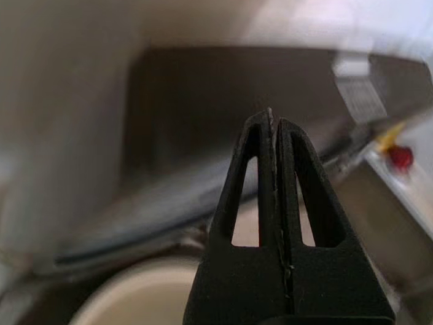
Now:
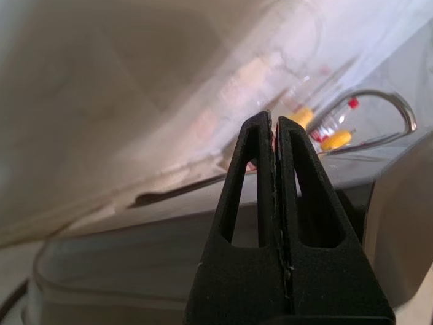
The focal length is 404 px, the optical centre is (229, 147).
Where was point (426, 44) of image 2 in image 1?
out of view
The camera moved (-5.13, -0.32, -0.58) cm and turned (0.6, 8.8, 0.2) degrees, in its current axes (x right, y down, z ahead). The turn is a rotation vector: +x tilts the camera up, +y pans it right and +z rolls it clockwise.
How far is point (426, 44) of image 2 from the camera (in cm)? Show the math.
Same point in image 1: out of view, so can't triangulate
Estimated depth ≈ 85.7 cm
